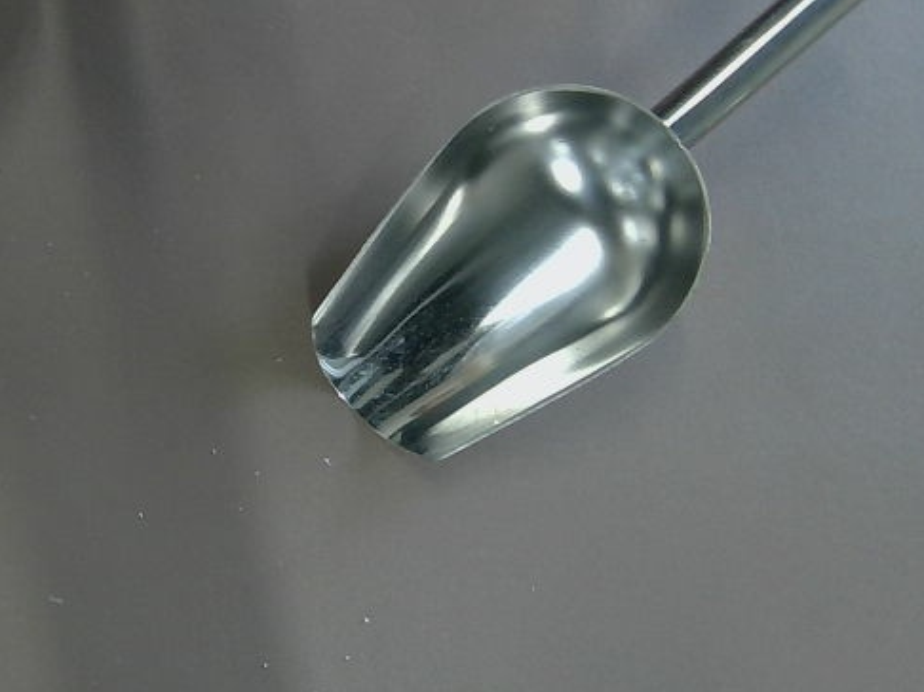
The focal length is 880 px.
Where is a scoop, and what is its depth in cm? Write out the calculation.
Location: (521, 274)
Edges: (540, 90), (708, 244)
Size in pixels = sqrt((708 - 540)^2 + (244 - 90)^2) = 228 px
Physical size: about 7.6 cm
Distance from the camera = focal length * physical size / size in pixels = 880 * 7.6 / 228 = 29.3 cm
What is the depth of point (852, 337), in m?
0.331
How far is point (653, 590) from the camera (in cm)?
33.3
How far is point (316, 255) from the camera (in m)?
0.336
